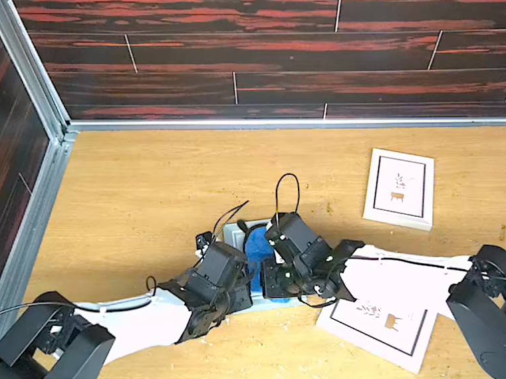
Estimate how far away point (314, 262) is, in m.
0.73
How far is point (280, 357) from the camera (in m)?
0.88
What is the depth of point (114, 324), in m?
0.51
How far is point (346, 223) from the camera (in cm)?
104.6
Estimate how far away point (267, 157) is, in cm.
117.7
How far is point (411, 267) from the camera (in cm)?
58.8
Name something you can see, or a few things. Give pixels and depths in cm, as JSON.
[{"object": "white picture frame black border", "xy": [398, 191], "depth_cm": 109.1}]
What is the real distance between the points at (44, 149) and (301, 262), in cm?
81.8
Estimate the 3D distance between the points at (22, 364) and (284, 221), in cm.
40.5
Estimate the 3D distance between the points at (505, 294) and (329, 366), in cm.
40.3
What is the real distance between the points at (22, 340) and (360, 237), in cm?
71.7
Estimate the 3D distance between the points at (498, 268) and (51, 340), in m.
0.47
